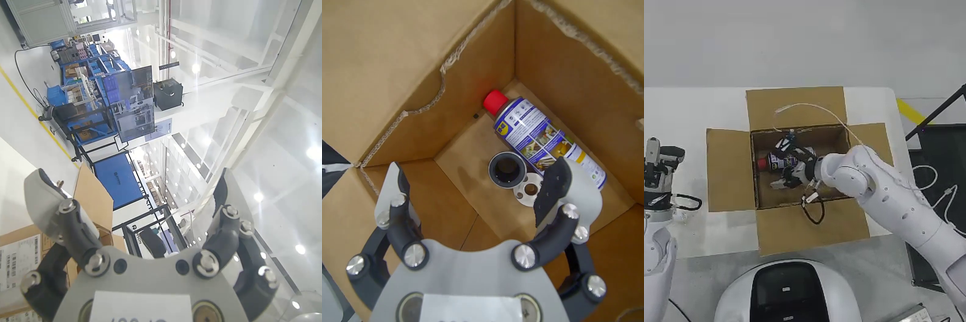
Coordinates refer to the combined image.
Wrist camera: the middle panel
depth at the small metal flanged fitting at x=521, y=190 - 9.6 inches
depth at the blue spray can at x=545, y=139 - 7.4 inches
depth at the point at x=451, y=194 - 10.0 inches
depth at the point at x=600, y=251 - 8.4 inches
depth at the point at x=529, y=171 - 9.6 inches
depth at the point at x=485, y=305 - 1.9 inches
